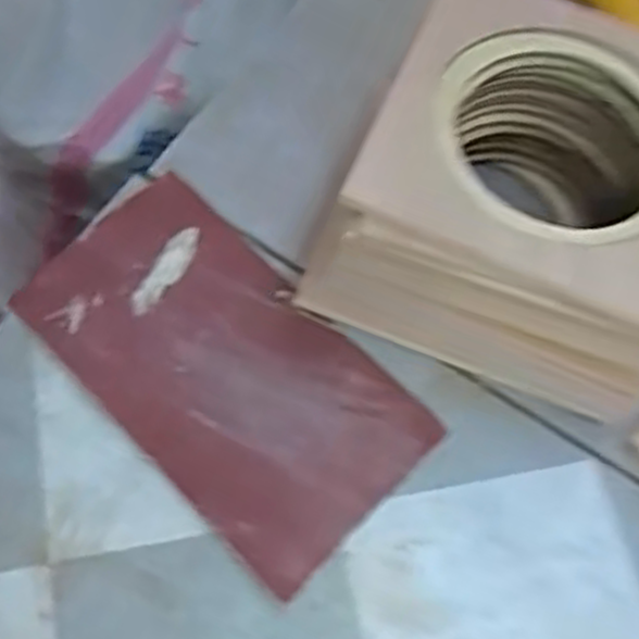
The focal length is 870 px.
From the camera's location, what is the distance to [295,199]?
37.4 cm

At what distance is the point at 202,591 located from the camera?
0.318 m

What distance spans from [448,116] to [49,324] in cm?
17.5

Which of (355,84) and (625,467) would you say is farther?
(355,84)

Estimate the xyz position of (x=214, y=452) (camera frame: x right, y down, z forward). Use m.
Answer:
(-0.040, 0.050, 0.333)

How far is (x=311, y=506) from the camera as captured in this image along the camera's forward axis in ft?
1.084

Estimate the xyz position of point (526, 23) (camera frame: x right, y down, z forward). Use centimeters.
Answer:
(7.9, -11.4, 33.2)

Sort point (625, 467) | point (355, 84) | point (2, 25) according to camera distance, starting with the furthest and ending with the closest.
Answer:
point (2, 25)
point (355, 84)
point (625, 467)

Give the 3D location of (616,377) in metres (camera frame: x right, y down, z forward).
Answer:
(0.108, 0.020, 0.335)

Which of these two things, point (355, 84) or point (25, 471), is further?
point (355, 84)

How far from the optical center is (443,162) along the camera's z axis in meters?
0.312

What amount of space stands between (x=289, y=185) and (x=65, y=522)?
165mm

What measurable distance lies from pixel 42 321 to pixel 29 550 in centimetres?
8.6

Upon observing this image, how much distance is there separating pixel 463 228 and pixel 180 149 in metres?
0.153

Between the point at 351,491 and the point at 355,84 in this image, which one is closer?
the point at 351,491

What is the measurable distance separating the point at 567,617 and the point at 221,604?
12.6cm

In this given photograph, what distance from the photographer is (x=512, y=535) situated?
1.124 feet

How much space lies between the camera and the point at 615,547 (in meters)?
0.351

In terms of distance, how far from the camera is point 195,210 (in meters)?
0.373

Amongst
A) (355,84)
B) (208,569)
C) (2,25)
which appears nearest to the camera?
(208,569)

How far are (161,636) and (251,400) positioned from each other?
3.49 inches

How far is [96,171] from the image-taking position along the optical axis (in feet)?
2.447

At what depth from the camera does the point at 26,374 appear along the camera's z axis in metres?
0.339
